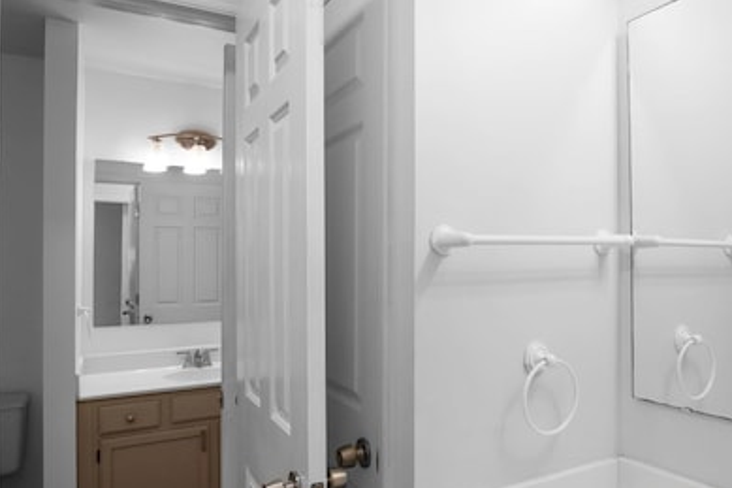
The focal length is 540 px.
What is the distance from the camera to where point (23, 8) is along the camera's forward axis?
2.57 meters

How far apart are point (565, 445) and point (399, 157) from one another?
0.75 meters

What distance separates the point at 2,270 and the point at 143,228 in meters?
0.75

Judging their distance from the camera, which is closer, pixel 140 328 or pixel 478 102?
pixel 478 102

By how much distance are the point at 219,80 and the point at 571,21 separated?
2876 mm

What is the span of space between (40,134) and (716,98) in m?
3.26

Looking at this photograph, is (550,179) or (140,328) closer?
(550,179)

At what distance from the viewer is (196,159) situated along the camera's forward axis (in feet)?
11.9

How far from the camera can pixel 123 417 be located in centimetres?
277

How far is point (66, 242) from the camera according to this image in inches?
104

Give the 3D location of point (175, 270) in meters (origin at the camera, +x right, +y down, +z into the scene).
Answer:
(-1.18, 0.17, 3.56)

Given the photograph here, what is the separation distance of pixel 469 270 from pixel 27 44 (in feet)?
9.46

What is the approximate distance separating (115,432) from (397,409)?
7.16ft

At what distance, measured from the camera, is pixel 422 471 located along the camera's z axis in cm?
103

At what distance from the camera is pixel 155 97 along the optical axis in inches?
142

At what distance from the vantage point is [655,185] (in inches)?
47.5

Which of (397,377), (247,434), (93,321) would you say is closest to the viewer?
(397,377)

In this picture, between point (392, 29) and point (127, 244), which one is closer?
point (392, 29)

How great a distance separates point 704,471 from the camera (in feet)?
3.58

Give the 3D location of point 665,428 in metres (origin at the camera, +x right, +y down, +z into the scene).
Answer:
(0.70, 0.43, 1.18)

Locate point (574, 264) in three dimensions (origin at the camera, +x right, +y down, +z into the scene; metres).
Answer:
(0.49, 0.05, 1.23)

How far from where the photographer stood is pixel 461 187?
1.09 m

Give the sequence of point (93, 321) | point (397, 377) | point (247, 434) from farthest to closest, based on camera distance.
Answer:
1. point (93, 321)
2. point (247, 434)
3. point (397, 377)
